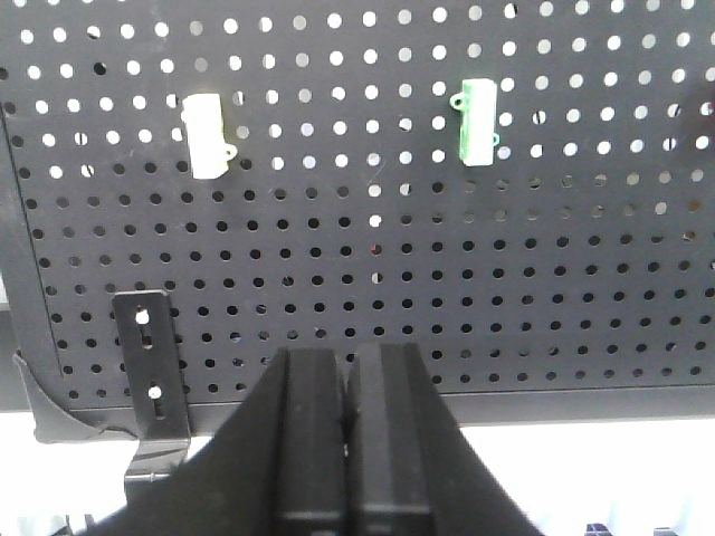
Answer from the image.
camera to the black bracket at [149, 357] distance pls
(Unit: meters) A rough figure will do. 0.30
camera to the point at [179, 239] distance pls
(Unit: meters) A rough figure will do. 0.29
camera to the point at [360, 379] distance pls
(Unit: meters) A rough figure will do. 0.10
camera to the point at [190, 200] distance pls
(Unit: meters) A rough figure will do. 0.28
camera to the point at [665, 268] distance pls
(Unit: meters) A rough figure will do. 0.29
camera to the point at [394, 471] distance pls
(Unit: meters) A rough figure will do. 0.07
